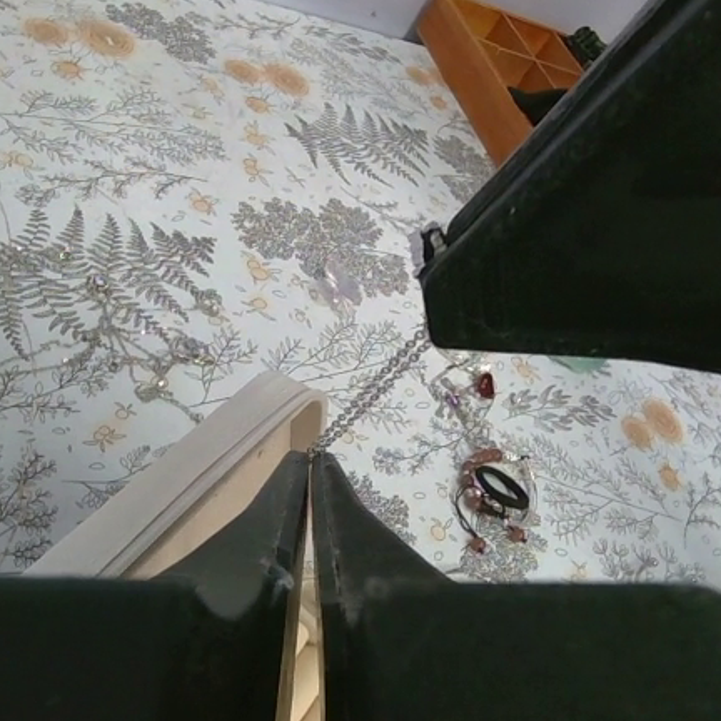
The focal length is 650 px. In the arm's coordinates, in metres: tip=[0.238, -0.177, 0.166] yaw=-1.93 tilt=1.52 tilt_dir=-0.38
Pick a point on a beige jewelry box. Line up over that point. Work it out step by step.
Beige jewelry box: at (211, 473)
Going straight down, the gripper lands at: (301, 470)
Error right in the image ≈ -0.010 m
Error up in the image ≈ 0.015 m
Image right, in the arm's axes = (cos(yaw), sin(yaw)) = (cos(-1.93), sin(-1.93)) = (-0.352, -0.936)
Image up, in the arm's axes = (-sin(yaw), cos(yaw)) = (0.936, -0.352)
Move = error right · image right + error up · image up = -0.010 · (-0.352, -0.936) + 0.015 · (0.936, -0.352) = (0.018, 0.004) m
Target = tip + move = (0.238, -0.177) + (0.018, 0.004) = (0.256, -0.173) m
Distance to move = √(0.018² + 0.004²) = 0.018 m
Lined up to begin with (within 0.02 m)? 0.018 < 0.02, so yes
